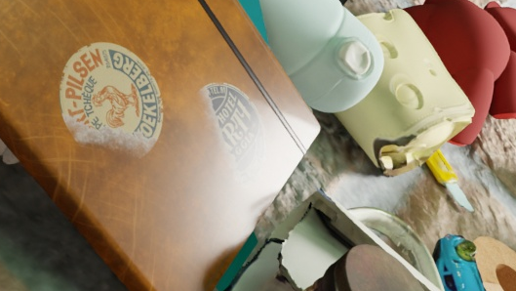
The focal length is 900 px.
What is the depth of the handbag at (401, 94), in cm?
71.8
